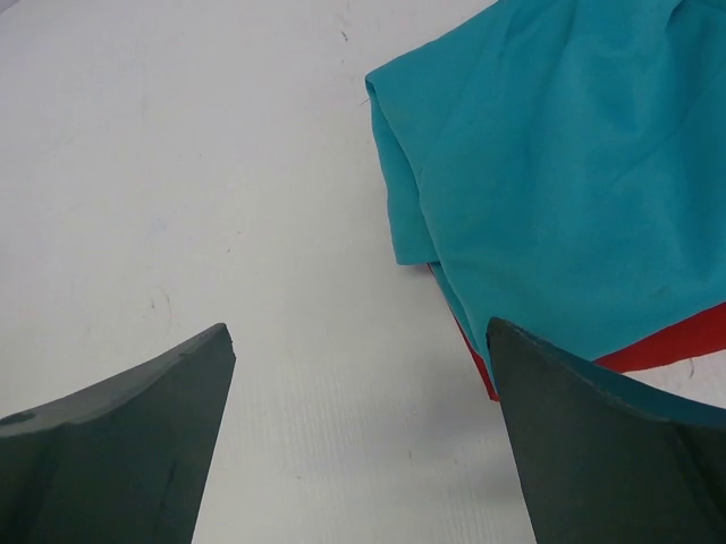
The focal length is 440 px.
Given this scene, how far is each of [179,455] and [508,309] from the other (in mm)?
150

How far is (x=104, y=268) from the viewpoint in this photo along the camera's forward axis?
16.28 inches

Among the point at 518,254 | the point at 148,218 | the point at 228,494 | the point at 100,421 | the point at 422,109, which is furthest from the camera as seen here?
the point at 148,218

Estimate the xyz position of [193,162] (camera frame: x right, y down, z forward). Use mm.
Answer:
(-156, -109, 406)

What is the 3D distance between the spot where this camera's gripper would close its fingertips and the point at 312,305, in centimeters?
17.6

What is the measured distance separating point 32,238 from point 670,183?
560mm

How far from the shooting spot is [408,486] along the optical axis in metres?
0.27

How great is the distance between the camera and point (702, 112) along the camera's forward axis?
209 millimetres

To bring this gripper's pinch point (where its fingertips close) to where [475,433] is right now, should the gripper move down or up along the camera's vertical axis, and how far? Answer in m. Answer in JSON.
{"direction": "down", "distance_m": 0.073}

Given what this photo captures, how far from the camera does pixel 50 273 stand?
441 mm

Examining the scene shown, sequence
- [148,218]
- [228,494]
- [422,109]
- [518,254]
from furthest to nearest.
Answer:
[148,218] > [228,494] > [422,109] > [518,254]

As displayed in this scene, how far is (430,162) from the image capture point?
235mm

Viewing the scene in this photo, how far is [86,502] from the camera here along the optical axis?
0.07m

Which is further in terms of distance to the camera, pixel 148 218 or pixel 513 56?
pixel 148 218

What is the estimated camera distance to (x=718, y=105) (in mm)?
204

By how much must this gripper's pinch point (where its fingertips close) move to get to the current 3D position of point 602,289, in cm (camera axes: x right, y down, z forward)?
(10.6, -1.4, 4.0)

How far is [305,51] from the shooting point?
0.40 metres

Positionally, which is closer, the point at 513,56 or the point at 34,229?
the point at 513,56

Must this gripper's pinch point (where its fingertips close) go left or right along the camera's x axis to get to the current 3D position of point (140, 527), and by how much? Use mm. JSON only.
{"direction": "left", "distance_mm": 43}

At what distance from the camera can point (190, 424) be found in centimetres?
11.1

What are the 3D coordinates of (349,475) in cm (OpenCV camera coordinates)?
(-0.8, 12.7, 28.5)

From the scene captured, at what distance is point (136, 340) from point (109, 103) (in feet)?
0.89

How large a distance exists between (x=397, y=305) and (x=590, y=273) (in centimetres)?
13.3

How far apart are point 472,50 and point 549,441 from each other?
23.2 centimetres

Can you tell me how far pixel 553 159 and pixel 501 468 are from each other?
172 mm

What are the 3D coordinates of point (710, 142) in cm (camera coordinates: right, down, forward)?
(16.2, -6.5, 20.2)

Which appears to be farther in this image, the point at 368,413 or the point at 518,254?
the point at 368,413
